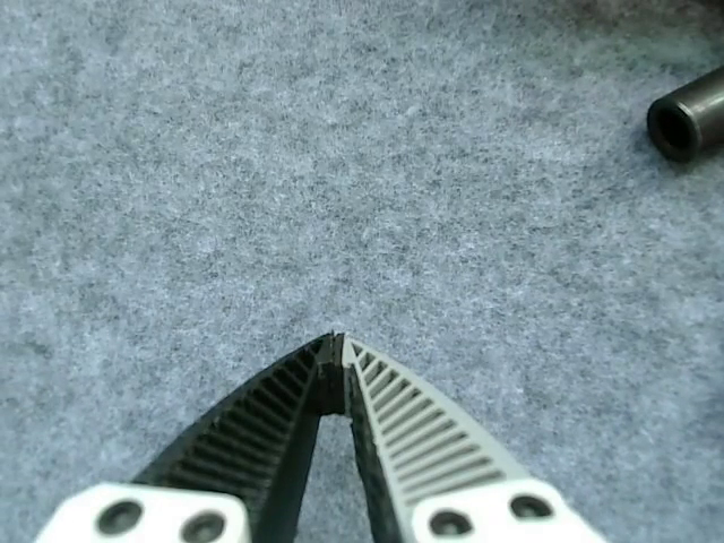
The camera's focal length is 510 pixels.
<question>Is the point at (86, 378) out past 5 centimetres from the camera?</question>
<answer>yes</answer>
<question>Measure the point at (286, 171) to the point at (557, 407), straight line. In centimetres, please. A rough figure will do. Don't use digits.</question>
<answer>nine centimetres</answer>
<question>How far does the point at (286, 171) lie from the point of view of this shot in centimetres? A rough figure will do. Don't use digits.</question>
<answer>thirteen centimetres</answer>
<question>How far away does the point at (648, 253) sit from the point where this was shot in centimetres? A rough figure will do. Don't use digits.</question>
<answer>thirteen centimetres</answer>
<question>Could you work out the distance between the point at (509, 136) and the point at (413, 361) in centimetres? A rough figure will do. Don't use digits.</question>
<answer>six centimetres</answer>
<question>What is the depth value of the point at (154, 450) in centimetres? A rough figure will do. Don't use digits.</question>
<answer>thirteen centimetres</answer>
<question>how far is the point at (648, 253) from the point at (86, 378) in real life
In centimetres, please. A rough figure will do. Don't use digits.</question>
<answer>fourteen centimetres</answer>
